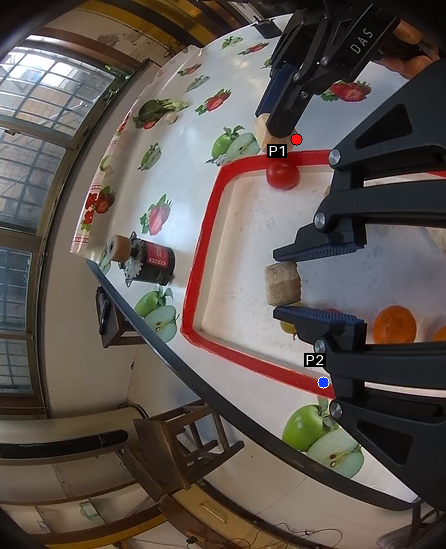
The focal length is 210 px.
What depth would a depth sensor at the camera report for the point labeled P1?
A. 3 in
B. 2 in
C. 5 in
C.
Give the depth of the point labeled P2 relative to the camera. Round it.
6 in
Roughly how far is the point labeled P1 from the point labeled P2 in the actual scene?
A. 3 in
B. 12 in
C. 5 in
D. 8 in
D.
